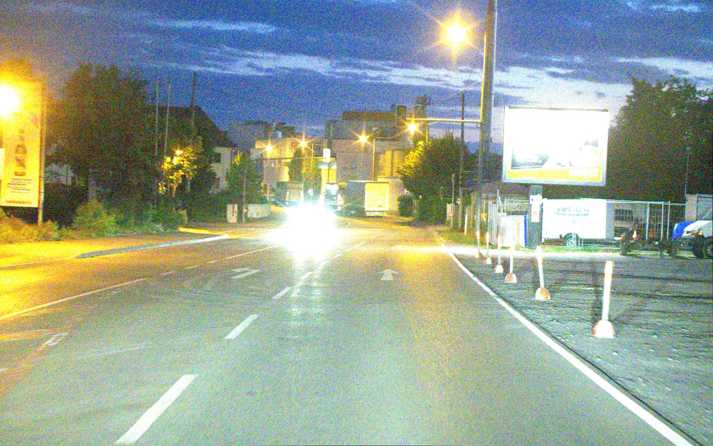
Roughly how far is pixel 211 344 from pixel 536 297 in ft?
31.2

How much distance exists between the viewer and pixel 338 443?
8.07 m

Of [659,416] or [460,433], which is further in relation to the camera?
[659,416]

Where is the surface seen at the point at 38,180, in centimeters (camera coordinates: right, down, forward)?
(-1030, -124, 4148)

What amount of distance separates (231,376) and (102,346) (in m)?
2.71

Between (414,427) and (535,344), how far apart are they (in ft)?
17.8

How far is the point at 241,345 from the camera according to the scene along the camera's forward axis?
13166 millimetres

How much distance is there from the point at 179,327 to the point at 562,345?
14.7 feet

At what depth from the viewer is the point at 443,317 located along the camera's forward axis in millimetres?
16921

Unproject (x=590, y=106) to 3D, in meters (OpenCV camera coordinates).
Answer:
(8.82, -4.15, 47.52)

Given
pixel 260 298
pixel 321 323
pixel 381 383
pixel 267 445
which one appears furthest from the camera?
pixel 260 298

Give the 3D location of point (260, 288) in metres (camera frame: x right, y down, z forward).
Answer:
(-1.62, 1.21, 22.04)

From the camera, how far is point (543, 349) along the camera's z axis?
43.9ft

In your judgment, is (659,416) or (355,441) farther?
(659,416)

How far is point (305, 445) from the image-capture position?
7.93m

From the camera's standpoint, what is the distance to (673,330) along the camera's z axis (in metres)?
16.2

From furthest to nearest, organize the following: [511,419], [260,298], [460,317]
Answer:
[260,298] → [460,317] → [511,419]

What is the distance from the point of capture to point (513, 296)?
2126 cm

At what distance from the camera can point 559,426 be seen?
8882 millimetres

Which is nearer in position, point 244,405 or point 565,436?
point 565,436

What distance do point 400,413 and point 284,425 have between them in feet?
2.86

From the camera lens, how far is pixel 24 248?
33343 millimetres

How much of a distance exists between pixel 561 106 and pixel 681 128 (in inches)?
1174
